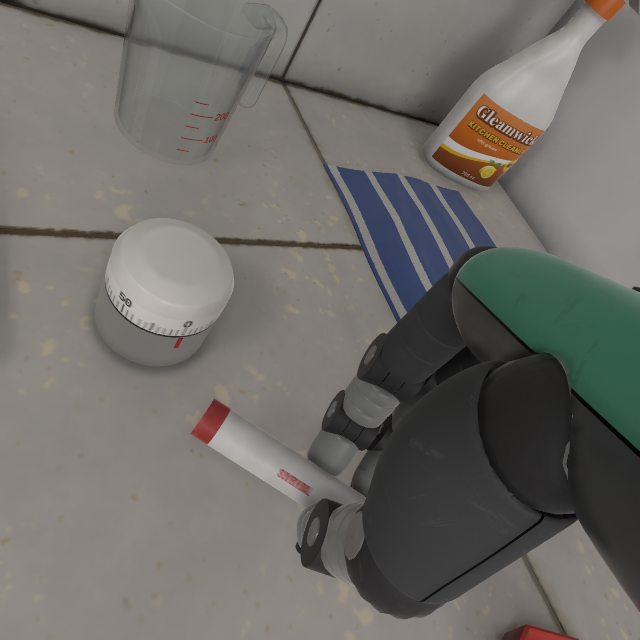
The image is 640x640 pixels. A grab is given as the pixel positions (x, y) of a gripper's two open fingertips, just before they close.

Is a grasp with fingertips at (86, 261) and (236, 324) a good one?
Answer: Yes

